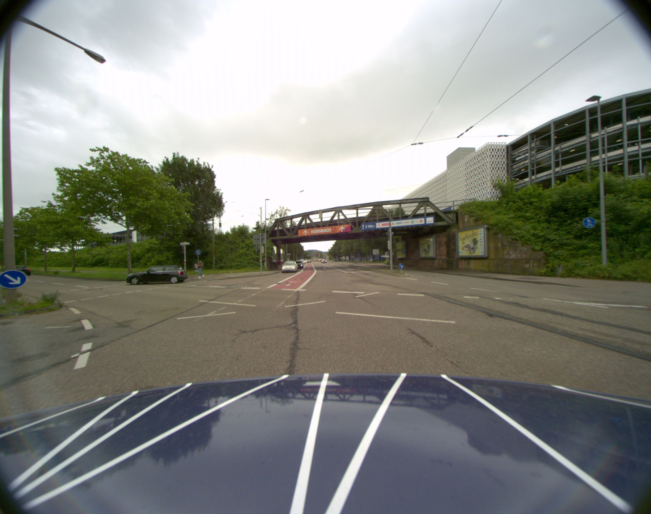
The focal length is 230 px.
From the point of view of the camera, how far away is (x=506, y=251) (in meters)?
18.1

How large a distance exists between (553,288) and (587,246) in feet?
20.7

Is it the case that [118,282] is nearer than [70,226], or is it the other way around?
[118,282]

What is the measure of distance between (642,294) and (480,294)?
20.1 ft

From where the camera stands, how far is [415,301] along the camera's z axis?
28.6 ft

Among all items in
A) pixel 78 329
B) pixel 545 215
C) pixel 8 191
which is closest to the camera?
pixel 78 329

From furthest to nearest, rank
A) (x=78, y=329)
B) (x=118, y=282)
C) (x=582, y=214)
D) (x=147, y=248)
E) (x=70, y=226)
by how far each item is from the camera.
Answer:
(x=147, y=248) > (x=70, y=226) > (x=118, y=282) > (x=582, y=214) > (x=78, y=329)

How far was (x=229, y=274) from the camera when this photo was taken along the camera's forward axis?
25.9 m

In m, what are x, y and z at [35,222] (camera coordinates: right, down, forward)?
(-49.35, -6.24, 38.69)

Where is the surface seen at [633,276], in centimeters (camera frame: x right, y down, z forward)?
(1540, 84, 1147)

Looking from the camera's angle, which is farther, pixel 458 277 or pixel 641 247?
pixel 458 277

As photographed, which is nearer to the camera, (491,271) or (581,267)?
(581,267)

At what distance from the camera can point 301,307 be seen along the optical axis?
26.5 ft

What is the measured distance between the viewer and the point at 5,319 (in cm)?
676

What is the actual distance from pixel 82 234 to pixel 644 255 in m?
54.4

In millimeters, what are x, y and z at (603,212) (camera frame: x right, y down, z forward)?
(15529, -2621, 12838)

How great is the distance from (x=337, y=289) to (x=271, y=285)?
193 inches

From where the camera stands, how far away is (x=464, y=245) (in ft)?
73.9

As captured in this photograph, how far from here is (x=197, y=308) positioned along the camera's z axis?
8.40m

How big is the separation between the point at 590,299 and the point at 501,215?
14254mm

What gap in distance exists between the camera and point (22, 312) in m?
7.26

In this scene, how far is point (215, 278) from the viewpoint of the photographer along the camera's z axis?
2233 cm

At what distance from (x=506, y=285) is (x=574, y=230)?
26.0ft
